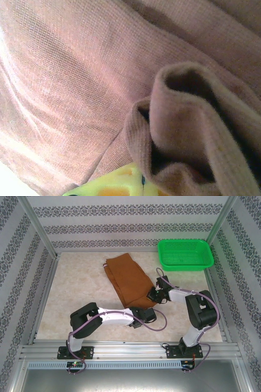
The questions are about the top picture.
**Is the spot at (x=123, y=10) at a shallower depth than the ribbed hem located at (x=185, y=124)?**
no

**The spot at (x=179, y=26) to the ribbed hem located at (x=185, y=124), how far?**
0.039 m or so.

**In three-dimensional space, how far apart are the spot at (x=225, y=49) and the spot at (x=180, y=29)?**
Close to 0.019 m.

**In this picture, how far from the camera is the spot at (x=179, y=26)?**
Roughly 0.079 m from the viewpoint.

**Please tell me the depth of the spot at (x=180, y=29) as seen from the camera.**
Maybe 0.080 m.

**Estimate the camera's range to the spot at (x=151, y=180).**
0.070 m.

**Is the spot at (x=136, y=173) more than 0.03 m from where the picture was taken?**
yes

**How far into the scene is the spot at (x=225, y=49), counting from the camera?**
Estimated at 0.071 m.

